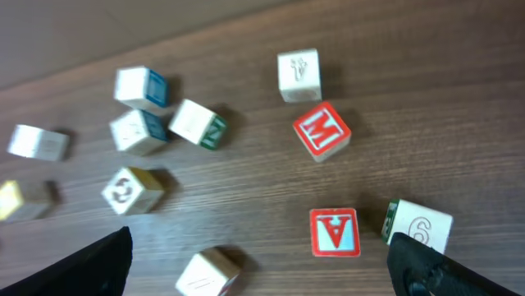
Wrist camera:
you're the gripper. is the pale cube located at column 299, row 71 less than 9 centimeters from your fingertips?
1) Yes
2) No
2)
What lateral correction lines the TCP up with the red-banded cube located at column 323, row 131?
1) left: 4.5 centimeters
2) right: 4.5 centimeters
2)
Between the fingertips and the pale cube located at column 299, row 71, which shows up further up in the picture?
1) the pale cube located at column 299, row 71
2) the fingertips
1)
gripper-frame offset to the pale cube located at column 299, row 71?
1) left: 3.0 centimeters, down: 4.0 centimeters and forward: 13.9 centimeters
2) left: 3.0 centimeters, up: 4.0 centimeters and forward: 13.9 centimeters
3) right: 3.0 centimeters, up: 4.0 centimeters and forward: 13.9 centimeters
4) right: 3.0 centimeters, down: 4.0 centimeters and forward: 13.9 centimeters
3)
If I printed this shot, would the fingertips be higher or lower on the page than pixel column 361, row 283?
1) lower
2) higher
2)
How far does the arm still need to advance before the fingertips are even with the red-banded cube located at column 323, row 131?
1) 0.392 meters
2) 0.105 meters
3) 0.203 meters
2)
